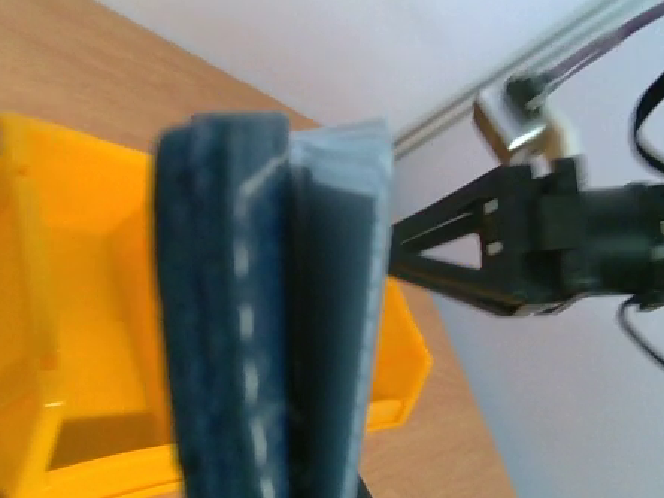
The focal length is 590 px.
pixel [514, 313] camera range	31.2 cm
3D dist pixel [391, 306] to pixel [627, 200]	25.5 cm
line length pixel [522, 176] to pixel [569, 194]	2.3 cm
